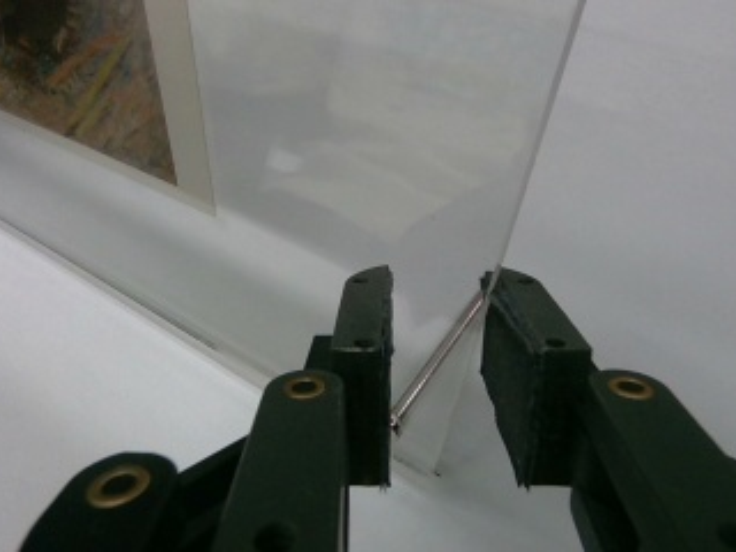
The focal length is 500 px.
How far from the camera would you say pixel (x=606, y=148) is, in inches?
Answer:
about 8.4 inches
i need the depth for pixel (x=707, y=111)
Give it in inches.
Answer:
about 8.8 inches
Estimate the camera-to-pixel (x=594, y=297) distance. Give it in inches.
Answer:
about 6.7 inches
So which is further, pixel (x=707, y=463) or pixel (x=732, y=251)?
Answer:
pixel (x=732, y=251)
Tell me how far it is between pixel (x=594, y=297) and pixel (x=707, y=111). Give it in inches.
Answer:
about 5.1 inches
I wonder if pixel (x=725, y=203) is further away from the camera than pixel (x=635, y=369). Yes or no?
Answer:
yes
